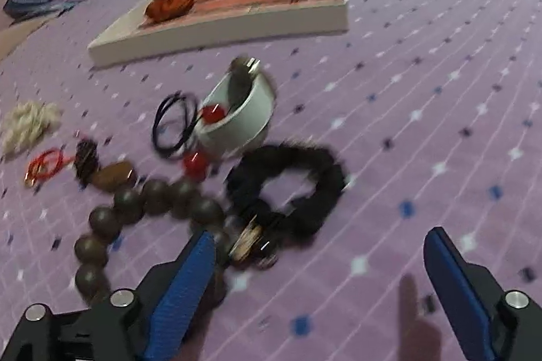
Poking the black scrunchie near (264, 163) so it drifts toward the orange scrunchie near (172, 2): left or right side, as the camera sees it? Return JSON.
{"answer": "right"}
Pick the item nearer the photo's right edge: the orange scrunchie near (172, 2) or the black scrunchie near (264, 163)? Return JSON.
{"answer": "the black scrunchie"}
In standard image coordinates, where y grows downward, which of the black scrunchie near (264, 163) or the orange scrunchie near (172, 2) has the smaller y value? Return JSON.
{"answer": "the orange scrunchie"}
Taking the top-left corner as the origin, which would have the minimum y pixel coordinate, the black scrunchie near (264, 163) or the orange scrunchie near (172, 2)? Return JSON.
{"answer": "the orange scrunchie"}
